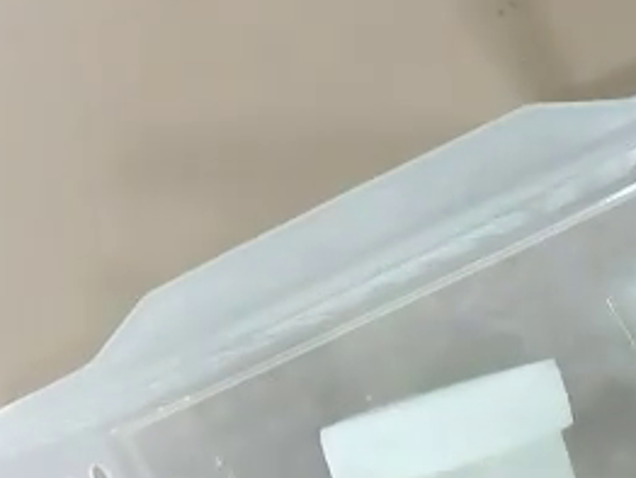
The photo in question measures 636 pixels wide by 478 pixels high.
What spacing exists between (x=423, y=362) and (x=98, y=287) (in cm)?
8.6

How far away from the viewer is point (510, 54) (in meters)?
0.20

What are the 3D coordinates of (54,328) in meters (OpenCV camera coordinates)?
(-0.071, 0.023, 0.228)

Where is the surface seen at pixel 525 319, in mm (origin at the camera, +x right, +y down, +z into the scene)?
(48, 19, 201)

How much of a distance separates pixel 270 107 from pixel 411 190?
0.09 meters

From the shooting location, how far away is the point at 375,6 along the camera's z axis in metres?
0.21

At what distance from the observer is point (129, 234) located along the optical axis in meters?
0.22

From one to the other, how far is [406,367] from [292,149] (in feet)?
0.19

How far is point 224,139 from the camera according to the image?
0.22 m

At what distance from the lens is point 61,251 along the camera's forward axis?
0.23 m

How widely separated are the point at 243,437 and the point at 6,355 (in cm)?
7.2

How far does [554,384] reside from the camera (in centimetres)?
15.6

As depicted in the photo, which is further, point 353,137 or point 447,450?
point 353,137

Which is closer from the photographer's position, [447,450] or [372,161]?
[447,450]

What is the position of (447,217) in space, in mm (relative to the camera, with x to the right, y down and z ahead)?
(20, -3, 134)

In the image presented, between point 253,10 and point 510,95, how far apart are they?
0.219ft

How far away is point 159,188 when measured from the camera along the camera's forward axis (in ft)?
0.72

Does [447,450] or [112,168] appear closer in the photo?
[447,450]

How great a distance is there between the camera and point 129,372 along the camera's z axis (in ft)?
0.48

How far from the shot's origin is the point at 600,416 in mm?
198
